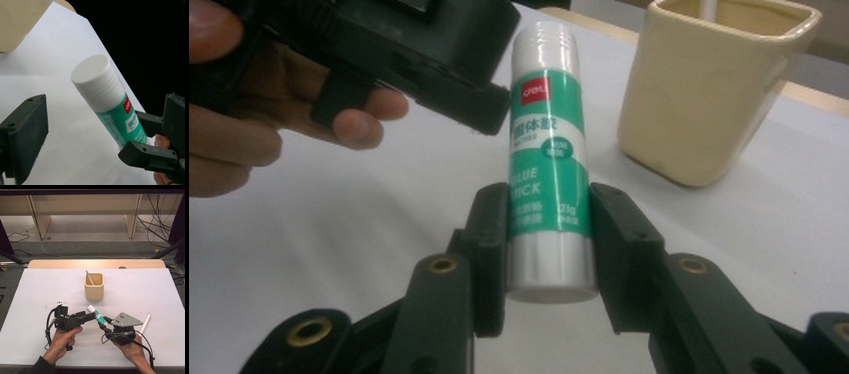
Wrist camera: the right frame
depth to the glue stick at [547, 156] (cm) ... 8.3
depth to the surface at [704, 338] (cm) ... 4.9
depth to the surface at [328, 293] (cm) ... 18.8
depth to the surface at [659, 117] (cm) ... 23.0
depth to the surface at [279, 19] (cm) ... 12.5
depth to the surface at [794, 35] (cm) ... 17.3
